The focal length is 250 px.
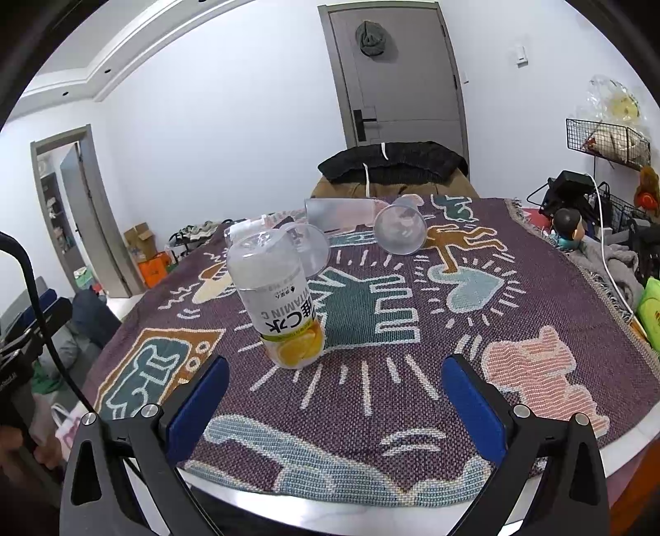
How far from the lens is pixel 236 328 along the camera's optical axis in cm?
32.2

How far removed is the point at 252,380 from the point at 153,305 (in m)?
0.298

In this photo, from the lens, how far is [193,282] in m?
0.475

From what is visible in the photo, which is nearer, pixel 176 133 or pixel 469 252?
pixel 469 252

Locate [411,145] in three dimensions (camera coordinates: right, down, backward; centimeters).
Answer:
(25.8, -46.2, -73.2)

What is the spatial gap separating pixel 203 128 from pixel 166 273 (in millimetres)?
1451

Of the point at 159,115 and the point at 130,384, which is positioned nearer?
the point at 130,384

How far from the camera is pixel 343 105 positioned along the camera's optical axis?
1.446 meters

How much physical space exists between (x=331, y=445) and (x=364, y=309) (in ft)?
0.568

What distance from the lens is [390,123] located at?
1487mm

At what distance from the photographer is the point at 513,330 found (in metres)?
0.225

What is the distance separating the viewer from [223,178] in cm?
179.5

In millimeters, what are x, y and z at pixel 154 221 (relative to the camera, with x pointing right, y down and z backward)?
(-1807, -624, -2044)

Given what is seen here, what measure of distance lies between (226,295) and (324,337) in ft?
0.702

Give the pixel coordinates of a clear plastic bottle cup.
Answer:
(285, 303)

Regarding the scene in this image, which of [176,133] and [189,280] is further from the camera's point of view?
[176,133]

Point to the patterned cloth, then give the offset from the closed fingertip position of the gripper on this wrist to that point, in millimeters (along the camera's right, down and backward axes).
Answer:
(413,297), offset (100, -19, -186)

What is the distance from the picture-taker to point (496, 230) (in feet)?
1.435

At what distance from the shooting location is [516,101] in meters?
0.720
